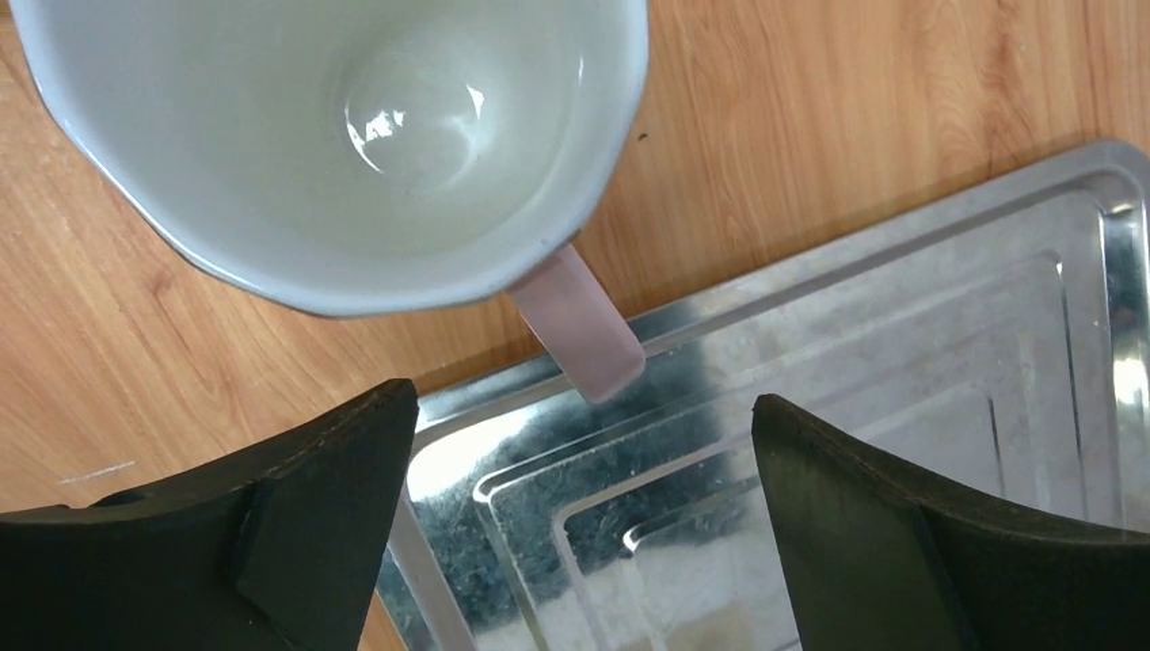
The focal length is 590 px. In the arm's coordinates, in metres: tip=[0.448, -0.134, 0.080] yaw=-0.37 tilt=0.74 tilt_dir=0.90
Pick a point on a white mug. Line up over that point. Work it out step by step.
White mug: pixel (361, 148)
Spot straight below the gripper: (541, 355)
Offset right in the picture ≈ -0.057 m
Offset up in the picture ≈ 0.067 m
Picture right, in the arm's axes = (cos(yaw), sin(yaw)) = (cos(-0.37), sin(-0.37)) = (0.932, -0.362)
Picture up, in the arm's axes = (-sin(yaw), cos(yaw)) = (0.362, 0.932)
Move = offset right · picture right + offset up · picture up = -0.057 · (0.932, -0.362) + 0.067 · (0.362, 0.932) = (-0.029, 0.083) m
Goal = tip + move = (0.448, -0.134) + (-0.029, 0.083) = (0.419, -0.051) m
Length of the move = √((-0.029)² + 0.083²) = 0.088 m
Lined up already (within 0.02 m)? 0.088 ≥ 0.02, so no
